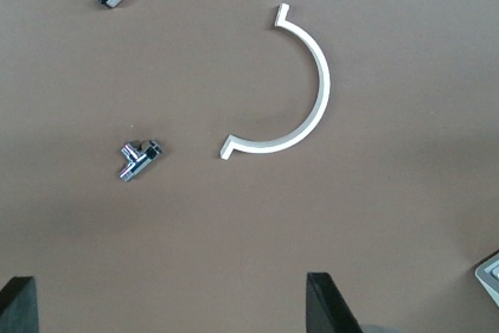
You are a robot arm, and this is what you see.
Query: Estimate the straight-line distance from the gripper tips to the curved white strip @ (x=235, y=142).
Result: 38.6 cm
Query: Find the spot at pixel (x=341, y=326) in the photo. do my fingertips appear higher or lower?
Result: higher
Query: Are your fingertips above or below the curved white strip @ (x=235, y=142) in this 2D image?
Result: below
